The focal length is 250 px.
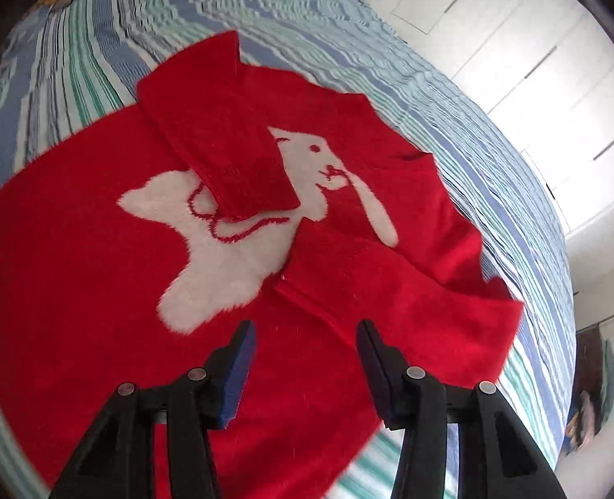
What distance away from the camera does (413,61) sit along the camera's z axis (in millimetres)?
776

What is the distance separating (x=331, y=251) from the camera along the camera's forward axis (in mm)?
171

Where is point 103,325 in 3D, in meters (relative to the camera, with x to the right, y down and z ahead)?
(-0.105, 0.038, 0.092)

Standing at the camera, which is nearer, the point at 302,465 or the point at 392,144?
the point at 302,465

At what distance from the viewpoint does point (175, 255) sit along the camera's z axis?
0.130m

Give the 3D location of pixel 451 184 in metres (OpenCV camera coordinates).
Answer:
(0.212, -0.098, 0.314)

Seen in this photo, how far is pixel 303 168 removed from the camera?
20.4 cm

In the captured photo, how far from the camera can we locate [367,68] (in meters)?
0.433

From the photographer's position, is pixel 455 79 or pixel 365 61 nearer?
pixel 365 61

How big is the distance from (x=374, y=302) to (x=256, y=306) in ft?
0.262

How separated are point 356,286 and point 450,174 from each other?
11.35 inches

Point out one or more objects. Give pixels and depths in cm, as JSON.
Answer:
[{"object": "small red sweater", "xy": [99, 307], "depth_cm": 9.5}]

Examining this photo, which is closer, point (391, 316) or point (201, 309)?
point (201, 309)

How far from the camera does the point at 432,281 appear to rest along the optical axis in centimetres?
19.0

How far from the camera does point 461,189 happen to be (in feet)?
1.052

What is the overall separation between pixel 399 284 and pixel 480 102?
4.535 ft

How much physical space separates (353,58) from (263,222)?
0.511 meters

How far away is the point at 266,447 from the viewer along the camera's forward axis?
9.9 centimetres
